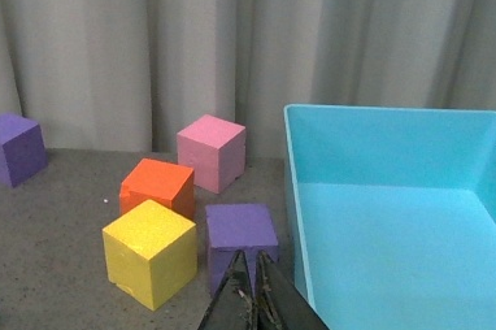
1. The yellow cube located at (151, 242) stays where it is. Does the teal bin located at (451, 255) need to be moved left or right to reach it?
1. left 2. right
1.
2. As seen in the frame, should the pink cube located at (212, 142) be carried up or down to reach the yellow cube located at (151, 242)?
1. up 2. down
2.
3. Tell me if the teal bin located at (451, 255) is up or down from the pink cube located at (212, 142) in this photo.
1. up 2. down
2.
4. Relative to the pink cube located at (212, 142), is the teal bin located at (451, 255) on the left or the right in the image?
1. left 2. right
2.
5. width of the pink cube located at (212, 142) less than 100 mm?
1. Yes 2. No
1.
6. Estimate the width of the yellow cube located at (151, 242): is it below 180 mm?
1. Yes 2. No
1.
